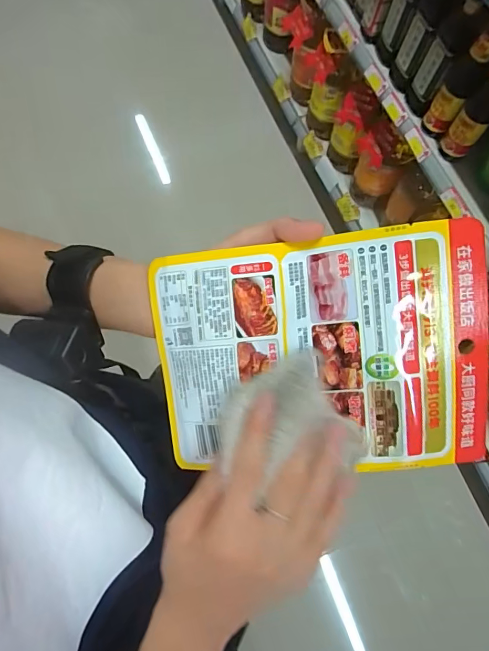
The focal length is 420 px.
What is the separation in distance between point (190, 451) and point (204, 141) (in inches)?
102.32

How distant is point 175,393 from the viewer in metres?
0.289

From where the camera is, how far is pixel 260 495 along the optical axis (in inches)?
9.25

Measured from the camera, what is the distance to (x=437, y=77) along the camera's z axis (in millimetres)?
1029

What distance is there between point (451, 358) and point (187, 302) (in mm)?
167

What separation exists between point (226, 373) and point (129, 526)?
131 mm

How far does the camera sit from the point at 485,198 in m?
1.102

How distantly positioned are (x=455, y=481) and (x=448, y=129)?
1431 mm

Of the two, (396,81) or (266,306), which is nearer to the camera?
(266,306)

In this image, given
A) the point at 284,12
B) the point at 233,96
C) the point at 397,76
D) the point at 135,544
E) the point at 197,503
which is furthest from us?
the point at 233,96

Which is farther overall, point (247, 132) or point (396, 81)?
point (247, 132)

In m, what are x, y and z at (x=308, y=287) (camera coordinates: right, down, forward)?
(0.040, -0.023, 0.260)

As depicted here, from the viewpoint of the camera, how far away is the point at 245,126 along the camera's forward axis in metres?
2.403

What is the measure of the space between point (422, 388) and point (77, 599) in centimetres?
24.7

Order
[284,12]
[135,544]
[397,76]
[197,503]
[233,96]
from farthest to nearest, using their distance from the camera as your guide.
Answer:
[233,96]
[284,12]
[397,76]
[135,544]
[197,503]

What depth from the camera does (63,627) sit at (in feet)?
0.771

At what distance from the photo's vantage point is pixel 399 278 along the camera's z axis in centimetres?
24.6

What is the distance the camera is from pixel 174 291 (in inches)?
10.99

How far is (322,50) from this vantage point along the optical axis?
4.538ft

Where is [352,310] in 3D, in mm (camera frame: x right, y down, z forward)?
(65, -8, 250)

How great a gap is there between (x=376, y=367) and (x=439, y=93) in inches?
41.57

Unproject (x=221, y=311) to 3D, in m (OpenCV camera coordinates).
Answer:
(-0.014, -0.009, 0.270)

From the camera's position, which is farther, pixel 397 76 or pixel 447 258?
pixel 397 76
